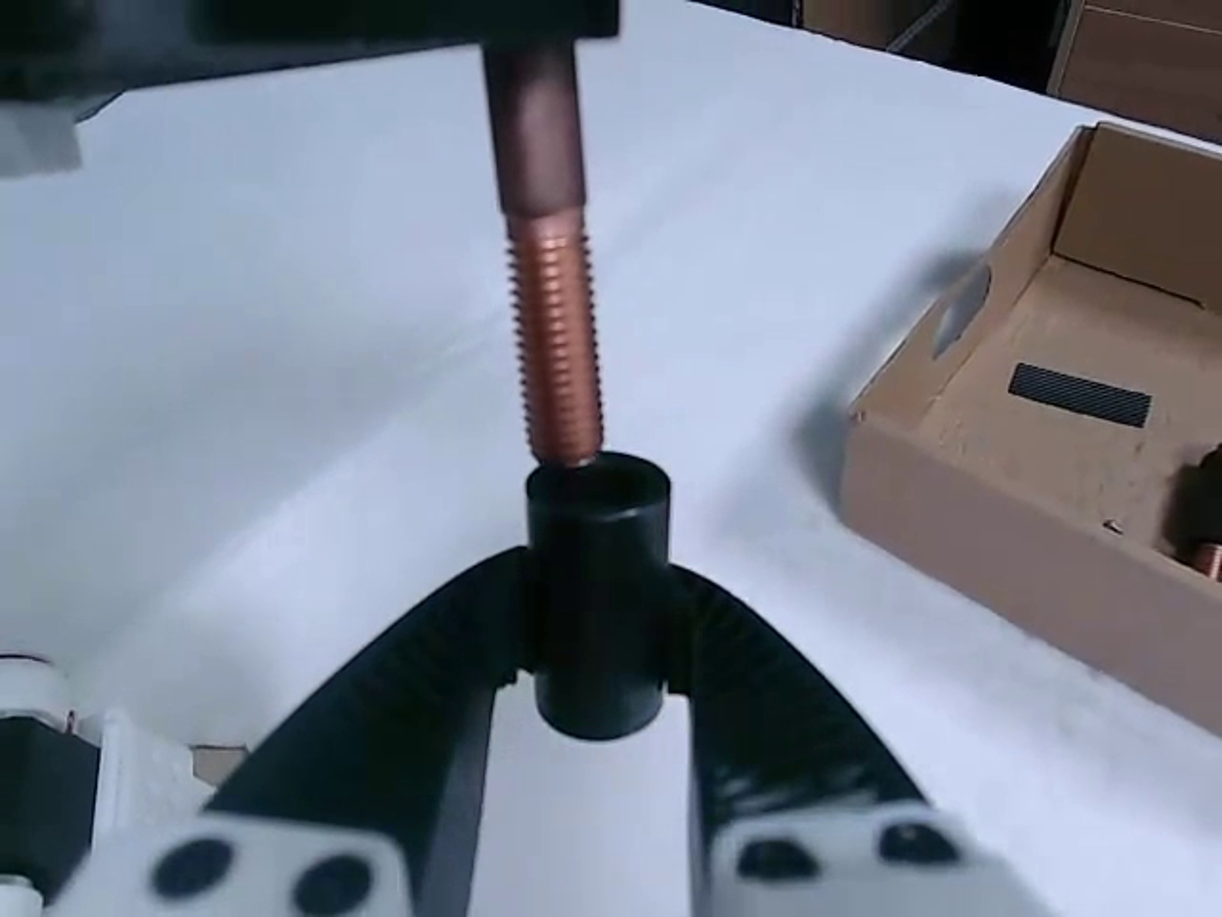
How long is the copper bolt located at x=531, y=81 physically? ~2.2 in
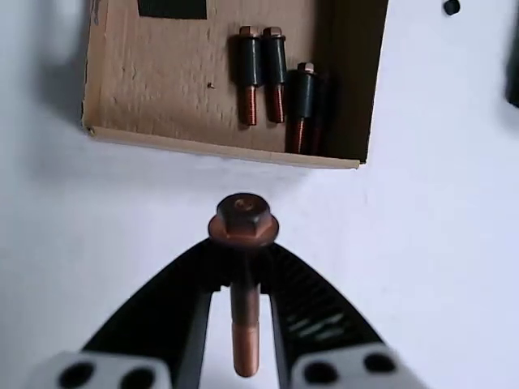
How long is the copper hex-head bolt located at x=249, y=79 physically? ~3.0 in
